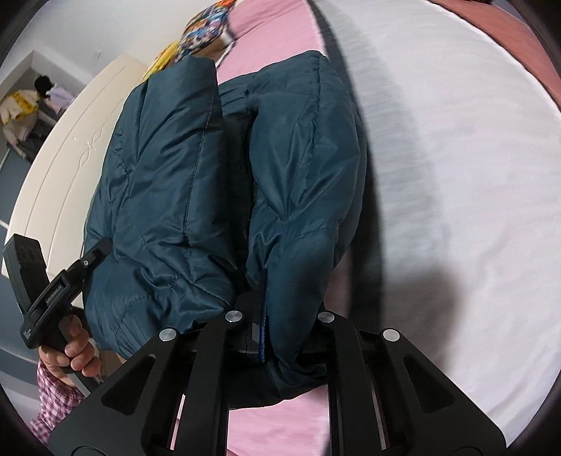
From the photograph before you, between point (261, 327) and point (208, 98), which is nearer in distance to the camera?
point (261, 327)

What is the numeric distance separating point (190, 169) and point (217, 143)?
24 millimetres

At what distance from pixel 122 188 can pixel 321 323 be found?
0.172 meters

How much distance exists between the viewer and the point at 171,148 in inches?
4.50

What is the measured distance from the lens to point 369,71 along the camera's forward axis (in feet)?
0.683

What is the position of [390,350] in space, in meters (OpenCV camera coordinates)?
(0.038, 0.043, 0.058)

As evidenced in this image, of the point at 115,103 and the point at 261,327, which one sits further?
the point at 115,103

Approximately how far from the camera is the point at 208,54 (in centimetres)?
75.6

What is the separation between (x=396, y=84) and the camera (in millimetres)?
181

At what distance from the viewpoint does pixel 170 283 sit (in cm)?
11.1

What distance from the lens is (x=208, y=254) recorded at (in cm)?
11.6

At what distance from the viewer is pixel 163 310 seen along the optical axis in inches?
4.22

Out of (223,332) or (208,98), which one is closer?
(223,332)

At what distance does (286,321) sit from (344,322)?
0.023 metres

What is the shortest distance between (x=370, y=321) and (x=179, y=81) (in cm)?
20.2

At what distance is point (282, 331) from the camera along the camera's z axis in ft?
0.256

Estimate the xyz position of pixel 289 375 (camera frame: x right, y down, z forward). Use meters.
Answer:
(0.004, 0.065, 0.077)

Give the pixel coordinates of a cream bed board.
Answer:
[63, 147]
